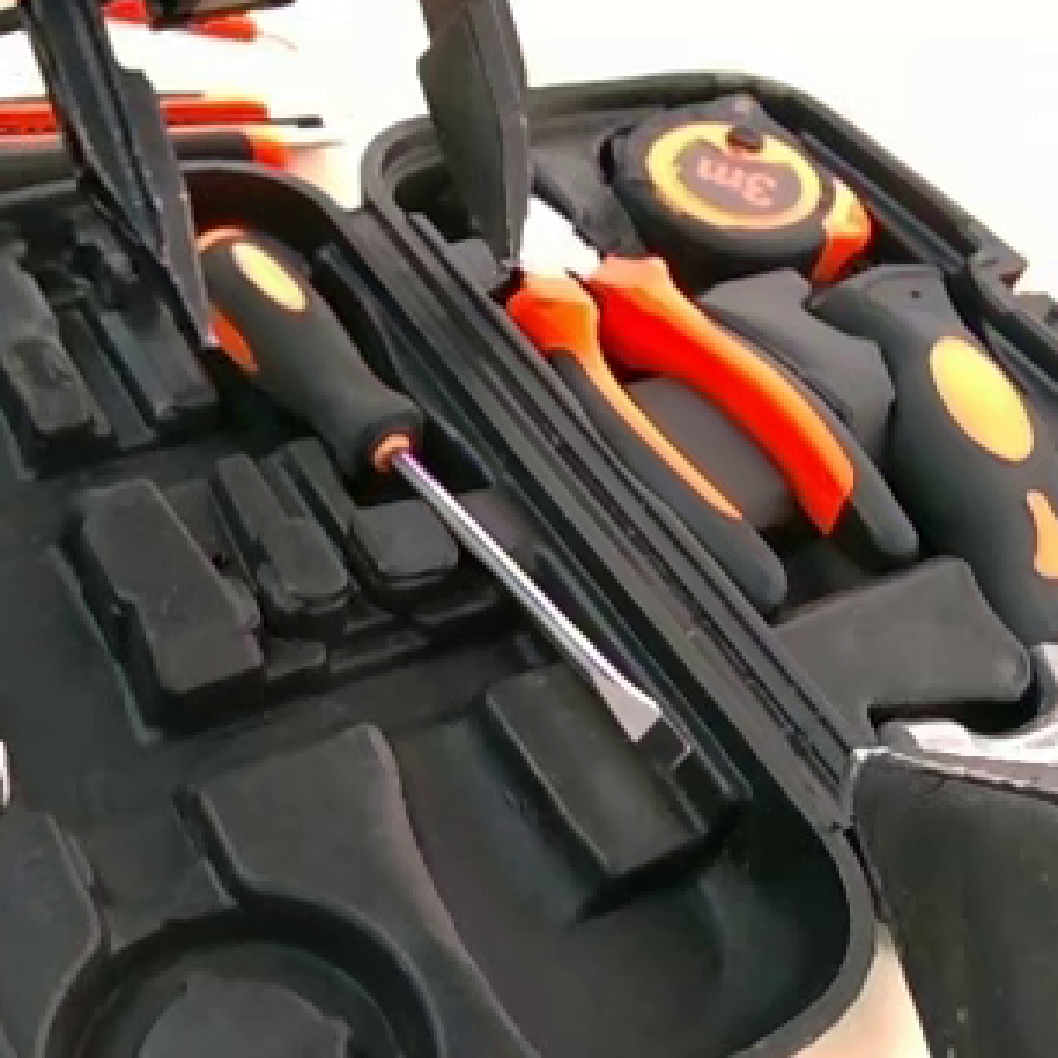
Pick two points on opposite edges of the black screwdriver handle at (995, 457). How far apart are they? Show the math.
True size ≈ 3.3 cm
Edge pixels: (911, 507), (1042, 430)
Apparent size = √((1042 - 911)² + (507 - 430)²) = 152 px
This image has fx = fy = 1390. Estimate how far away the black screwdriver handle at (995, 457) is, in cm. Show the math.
Distance = focal length · true size / apparent size = 1390 · 3.3 / 152 = 30.2 cm
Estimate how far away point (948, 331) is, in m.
0.310
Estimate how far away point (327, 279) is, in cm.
31.8
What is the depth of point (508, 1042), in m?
0.205
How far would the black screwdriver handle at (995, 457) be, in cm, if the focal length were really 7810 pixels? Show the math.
Distance = focal length · true size / apparent size = 7810 · 3.3 / 152 = 169.6 cm
